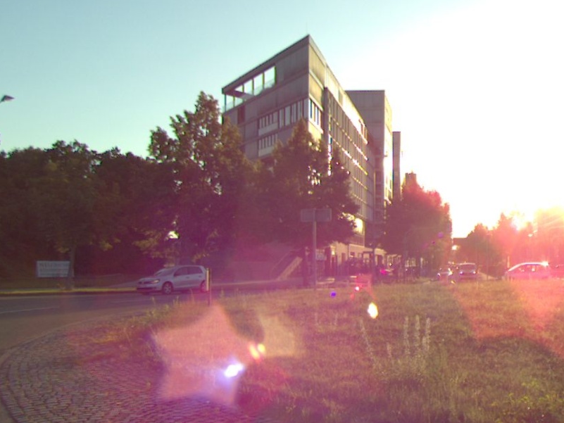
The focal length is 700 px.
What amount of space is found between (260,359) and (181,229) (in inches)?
1571

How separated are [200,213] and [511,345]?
132ft

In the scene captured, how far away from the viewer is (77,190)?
4440 centimetres

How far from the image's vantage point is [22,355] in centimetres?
1159

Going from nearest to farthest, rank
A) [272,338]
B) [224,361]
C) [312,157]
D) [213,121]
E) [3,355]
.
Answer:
1. [224,361]
2. [272,338]
3. [3,355]
4. [213,121]
5. [312,157]

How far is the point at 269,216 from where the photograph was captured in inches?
2115

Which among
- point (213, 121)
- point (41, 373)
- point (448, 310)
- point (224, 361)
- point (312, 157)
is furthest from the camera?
point (312, 157)

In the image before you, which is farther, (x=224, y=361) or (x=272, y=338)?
(x=272, y=338)

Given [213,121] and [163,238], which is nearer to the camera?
[163,238]

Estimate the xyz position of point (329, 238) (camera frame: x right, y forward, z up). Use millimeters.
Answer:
(3686, 52697, -1989)

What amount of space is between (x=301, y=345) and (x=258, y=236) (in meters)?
40.1

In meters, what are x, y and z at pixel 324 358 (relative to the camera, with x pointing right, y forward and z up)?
(0.52, 8.43, -1.72)

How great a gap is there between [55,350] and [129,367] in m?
2.76

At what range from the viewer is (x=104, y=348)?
1177 cm

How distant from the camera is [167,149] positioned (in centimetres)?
5087

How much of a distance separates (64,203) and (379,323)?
35.6m

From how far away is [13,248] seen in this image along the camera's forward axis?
71501 mm

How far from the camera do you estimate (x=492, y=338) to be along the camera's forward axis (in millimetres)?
9505

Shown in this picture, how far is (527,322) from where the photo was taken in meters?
11.8

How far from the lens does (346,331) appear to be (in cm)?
1127

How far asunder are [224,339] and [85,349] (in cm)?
235

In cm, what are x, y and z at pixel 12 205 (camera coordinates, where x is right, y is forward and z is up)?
(-2652, 7657, 49)

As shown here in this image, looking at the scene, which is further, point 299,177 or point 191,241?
point 299,177
